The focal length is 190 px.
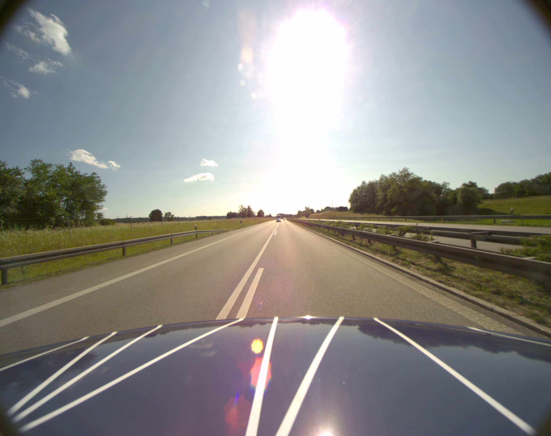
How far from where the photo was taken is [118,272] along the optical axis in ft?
22.4

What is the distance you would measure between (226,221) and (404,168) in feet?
205

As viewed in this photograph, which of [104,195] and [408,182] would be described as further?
[408,182]

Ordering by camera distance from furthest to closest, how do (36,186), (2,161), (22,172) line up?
(36,186) → (22,172) → (2,161)

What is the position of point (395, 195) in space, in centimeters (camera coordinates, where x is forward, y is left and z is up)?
(6592, -4054, 824)

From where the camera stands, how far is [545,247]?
11.7 feet

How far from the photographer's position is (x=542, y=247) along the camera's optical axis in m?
3.59

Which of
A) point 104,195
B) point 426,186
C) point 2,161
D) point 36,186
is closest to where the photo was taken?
point 2,161

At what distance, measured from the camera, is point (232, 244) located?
13.1m

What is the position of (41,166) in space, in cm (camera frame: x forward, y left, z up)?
(3394, 4119, 936)

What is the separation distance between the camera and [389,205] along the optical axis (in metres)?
68.5

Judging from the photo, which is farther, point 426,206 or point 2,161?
point 426,206

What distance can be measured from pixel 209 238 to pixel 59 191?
36.4 m

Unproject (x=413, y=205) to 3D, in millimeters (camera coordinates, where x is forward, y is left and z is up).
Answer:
(60092, -42643, 4605)

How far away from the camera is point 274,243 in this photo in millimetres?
12537

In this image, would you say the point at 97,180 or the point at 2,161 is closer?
the point at 2,161

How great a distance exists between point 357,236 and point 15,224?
4312 centimetres

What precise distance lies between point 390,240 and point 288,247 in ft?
16.9

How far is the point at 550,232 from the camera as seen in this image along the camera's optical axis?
10.7 metres

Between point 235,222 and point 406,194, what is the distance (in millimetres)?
58440

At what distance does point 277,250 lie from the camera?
9.93m

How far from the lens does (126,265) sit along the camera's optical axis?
7.93 metres

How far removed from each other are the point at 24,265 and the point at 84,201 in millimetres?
46500
